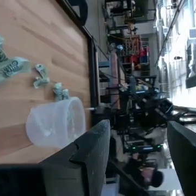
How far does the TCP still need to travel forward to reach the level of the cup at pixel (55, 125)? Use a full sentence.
The remaining forward travel before the fingers are even with the cup at pixel (55, 125) is 174 mm.
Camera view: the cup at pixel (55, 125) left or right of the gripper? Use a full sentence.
To center on the cup at pixel (55, 125), the arm must translate left.
